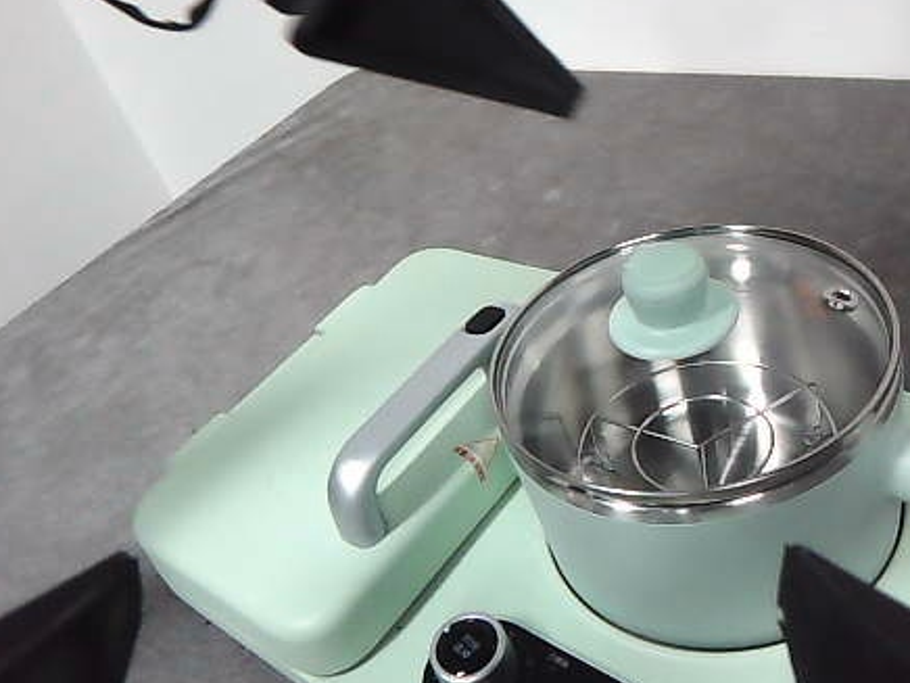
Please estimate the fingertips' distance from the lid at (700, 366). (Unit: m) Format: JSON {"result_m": 0.272}
